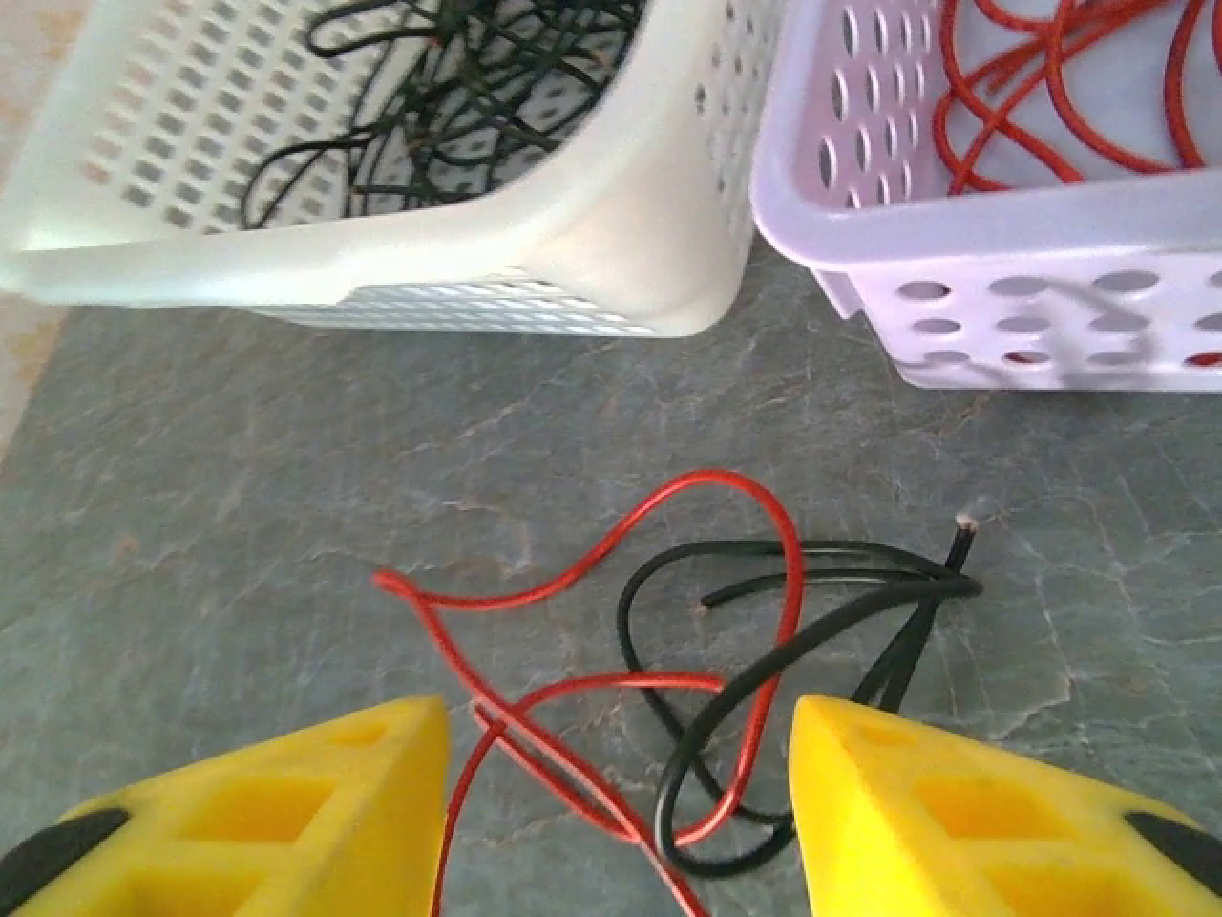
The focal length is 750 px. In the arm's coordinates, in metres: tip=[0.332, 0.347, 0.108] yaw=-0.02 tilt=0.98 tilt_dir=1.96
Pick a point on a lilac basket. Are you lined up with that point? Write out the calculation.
Lilac basket: pixel (993, 251)
Going straight down, the gripper lands at: (829, 752)
Gap right in the image: about 0.053 m
Gap up in the image: about 0.058 m
Image right, in the arm's axes = (cos(yaw), sin(yaw)) = (cos(-0.02), sin(-0.02)) = (1.000, -0.020)
Image up, in the arm's axes = (-sin(yaw), cos(yaw)) = (0.020, 1.000)
Move = gap right * image right + gap up * image up = 0.053 * (1.000, -0.020) + 0.058 * (0.020, 1.000) = (0.054, 0.057) m
Target = tip + move = (0.332, 0.347) + (0.054, 0.057) = (0.386, 0.404) m
Length of the move = sqrt(0.054^2 + 0.057^2) = 0.079 m
Lined up (within 0.02 m)? 0.079 >= 0.02, so no
